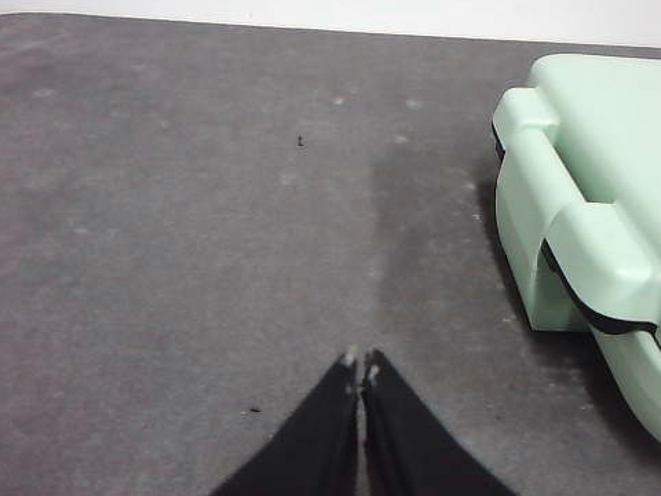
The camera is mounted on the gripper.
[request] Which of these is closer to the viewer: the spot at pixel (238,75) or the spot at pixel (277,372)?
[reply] the spot at pixel (277,372)
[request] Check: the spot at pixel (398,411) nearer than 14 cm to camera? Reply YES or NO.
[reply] YES
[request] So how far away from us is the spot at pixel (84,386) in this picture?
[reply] 26.7 cm
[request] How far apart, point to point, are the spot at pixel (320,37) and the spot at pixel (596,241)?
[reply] 49.4 cm
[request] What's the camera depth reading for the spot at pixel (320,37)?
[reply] 65.8 cm
